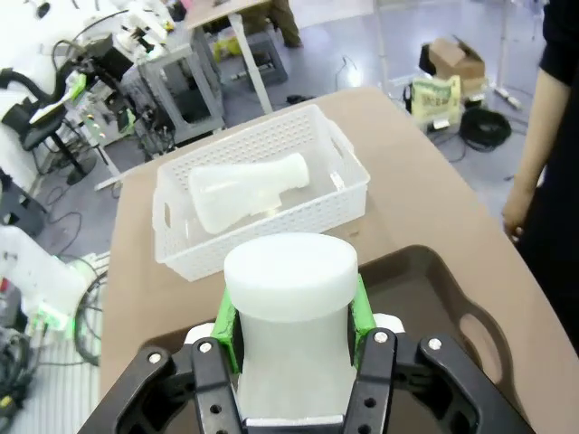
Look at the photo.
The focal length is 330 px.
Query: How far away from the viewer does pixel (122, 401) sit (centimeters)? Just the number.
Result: 7.6
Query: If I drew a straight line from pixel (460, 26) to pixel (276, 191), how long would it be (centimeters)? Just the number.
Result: 365.3
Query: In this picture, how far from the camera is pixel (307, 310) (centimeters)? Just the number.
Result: 11.2
